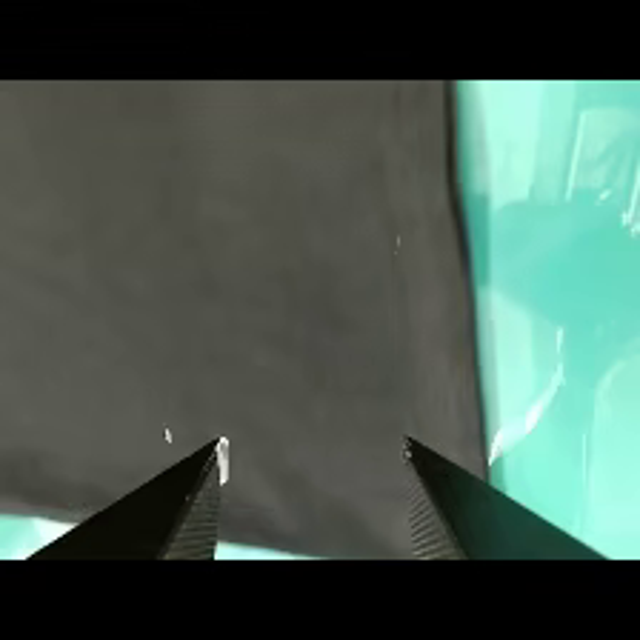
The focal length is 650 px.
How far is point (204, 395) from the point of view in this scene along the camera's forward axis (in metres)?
0.28

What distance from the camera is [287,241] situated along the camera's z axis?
0.24 meters

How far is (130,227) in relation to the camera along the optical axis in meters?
0.26

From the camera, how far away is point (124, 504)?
4.88 inches

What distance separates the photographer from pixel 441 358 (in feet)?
0.76

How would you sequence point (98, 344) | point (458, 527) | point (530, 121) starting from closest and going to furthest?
point (458, 527)
point (530, 121)
point (98, 344)

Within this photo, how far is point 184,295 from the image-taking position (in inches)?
10.28

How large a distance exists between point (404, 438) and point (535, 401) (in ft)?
0.16

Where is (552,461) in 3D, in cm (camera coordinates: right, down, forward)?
(9.7, 3.7, 23.3)

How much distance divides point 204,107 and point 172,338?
0.301 ft

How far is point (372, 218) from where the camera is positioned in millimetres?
223

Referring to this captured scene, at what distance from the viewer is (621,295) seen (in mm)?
204

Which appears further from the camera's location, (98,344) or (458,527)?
(98,344)

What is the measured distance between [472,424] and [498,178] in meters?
0.09

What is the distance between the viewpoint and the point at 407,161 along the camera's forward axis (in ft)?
0.70

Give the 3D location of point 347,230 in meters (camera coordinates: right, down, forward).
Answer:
(0.024, -0.044, 0.228)

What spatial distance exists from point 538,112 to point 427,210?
4.3 centimetres

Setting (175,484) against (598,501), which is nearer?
(175,484)

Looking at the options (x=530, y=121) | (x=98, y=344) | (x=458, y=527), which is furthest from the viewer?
(x=98, y=344)

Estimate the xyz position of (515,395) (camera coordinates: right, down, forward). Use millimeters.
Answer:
(83, 14, 228)

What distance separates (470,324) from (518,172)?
5.2 cm

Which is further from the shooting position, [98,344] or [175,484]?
[98,344]

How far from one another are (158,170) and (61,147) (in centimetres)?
4.3
